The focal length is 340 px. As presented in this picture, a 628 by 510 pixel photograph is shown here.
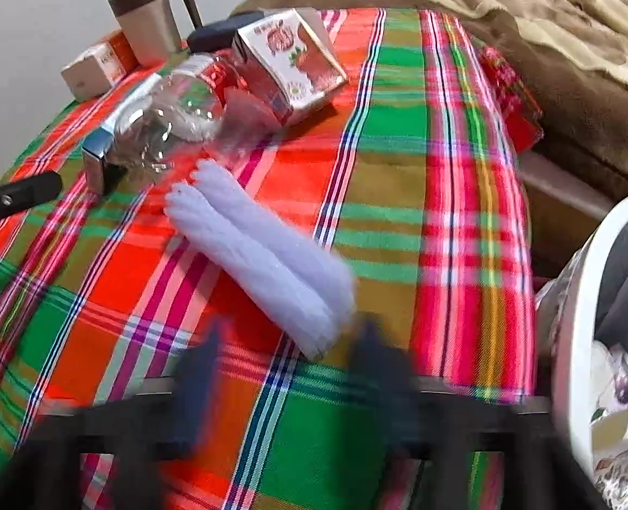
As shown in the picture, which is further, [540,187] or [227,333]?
[540,187]

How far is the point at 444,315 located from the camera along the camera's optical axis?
130 millimetres

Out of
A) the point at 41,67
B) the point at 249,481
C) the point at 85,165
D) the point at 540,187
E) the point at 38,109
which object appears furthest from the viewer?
the point at 38,109

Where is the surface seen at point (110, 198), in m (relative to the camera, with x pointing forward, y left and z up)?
(0.216, 0.152, 0.041)

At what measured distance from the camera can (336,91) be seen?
20.7cm

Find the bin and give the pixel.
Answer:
(585, 291)

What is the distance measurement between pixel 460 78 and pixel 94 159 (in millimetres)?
278

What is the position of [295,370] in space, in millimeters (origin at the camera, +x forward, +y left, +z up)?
(128, 7, -46)

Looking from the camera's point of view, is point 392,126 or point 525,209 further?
point 392,126

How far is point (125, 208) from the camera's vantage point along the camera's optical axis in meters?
0.206

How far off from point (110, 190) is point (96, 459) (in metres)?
0.193

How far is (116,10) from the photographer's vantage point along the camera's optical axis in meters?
0.310

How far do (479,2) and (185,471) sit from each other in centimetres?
69.0

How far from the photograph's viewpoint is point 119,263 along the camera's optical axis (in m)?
0.178

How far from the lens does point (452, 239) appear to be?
5.82 inches

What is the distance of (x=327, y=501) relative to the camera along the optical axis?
97mm

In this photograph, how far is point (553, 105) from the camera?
0.934ft

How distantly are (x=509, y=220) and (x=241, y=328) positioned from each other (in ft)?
0.451
